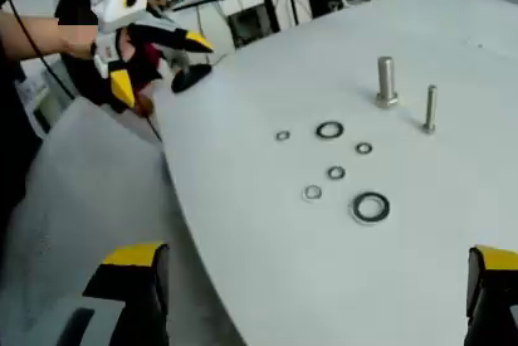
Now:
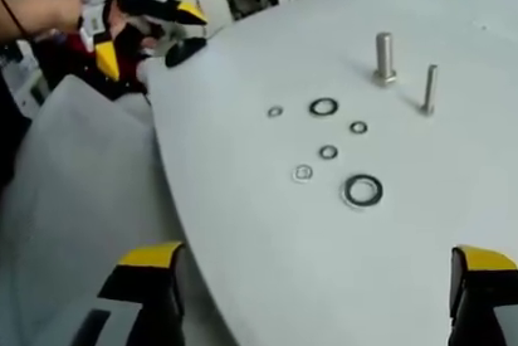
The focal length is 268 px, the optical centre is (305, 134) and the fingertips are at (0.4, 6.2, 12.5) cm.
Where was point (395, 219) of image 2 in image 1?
[403, 233]
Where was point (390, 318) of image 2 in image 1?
[399, 328]
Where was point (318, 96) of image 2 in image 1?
[324, 120]
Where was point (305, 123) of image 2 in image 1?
[312, 146]
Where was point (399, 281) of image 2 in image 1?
[407, 291]
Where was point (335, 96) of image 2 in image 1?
[339, 119]
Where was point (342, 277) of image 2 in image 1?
[353, 290]
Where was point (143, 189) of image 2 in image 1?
[154, 211]
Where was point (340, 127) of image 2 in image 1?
[346, 148]
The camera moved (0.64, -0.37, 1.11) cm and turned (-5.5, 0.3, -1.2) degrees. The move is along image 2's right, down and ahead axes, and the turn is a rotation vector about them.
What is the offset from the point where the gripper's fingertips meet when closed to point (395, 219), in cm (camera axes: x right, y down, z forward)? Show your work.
Match in image 1: (403, 233)
Lens distortion: too large to triangulate
Estimated depth ≈ 19.8 cm
Right of the camera ≈ 7.2 cm
Down from the camera ≈ 6.8 cm
From the fingertips = (right, down, depth) - fingertips = (7.2, 6.8, 19.8) - (0.4, 6.2, 12.5) = (6.8, 0.6, 7.3) cm
Between the fingers? no
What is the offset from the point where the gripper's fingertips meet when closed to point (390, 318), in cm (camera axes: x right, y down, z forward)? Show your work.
Match in image 1: (399, 328)
Lens distortion: too large to triangulate
Estimated depth ≈ 14.4 cm
Right of the camera ≈ 5.8 cm
Down from the camera ≈ 12.5 cm
From the fingertips = (right, down, depth) - fingertips = (5.8, 12.5, 14.4) - (0.4, 6.2, 12.5) = (5.4, 6.3, 1.9) cm
Between the fingers? no
